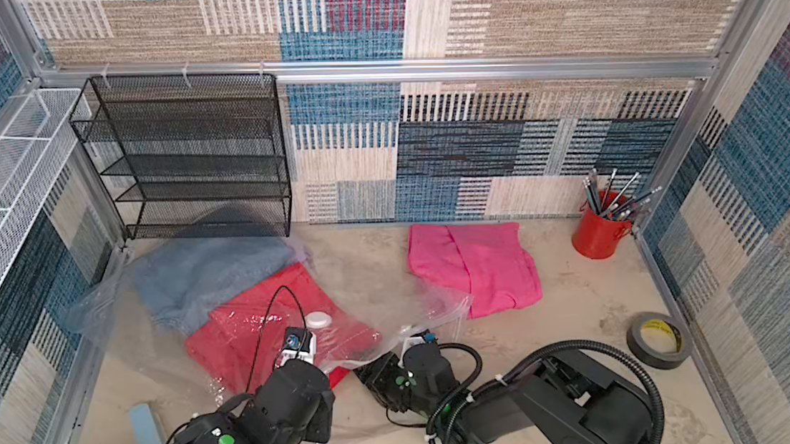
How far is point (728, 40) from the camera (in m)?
0.917
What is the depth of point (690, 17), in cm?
91.0
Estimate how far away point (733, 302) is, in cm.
96.9
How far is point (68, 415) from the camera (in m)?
1.009
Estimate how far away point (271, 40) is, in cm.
92.7
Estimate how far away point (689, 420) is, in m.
0.934
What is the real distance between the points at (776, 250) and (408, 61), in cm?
67.6
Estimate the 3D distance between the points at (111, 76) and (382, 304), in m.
0.634
